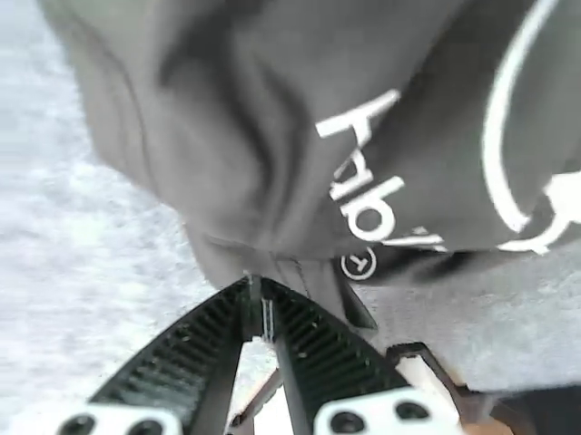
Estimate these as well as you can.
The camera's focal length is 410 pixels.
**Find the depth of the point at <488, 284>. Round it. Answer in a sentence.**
From the lens, the point at <488, 284> is about 0.18 m away.

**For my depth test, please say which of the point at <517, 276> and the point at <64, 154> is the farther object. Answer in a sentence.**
Comparing how far the point at <517, 276> and the point at <64, 154> are from the camera, the farther is the point at <517, 276>.

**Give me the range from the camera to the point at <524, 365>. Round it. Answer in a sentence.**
The camera sees the point at <524, 365> at a depth of 0.23 m.

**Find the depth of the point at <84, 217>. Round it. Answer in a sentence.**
The range from the camera to the point at <84, 217> is 0.14 m.

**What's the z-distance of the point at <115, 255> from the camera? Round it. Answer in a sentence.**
The depth at the point at <115, 255> is 0.15 m.

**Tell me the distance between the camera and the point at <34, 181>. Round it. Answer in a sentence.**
In this image, the depth of the point at <34, 181> is roughly 0.13 m.

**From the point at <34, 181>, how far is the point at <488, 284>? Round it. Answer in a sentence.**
The distance of the point at <34, 181> from the point at <488, 284> is about 0.18 m.

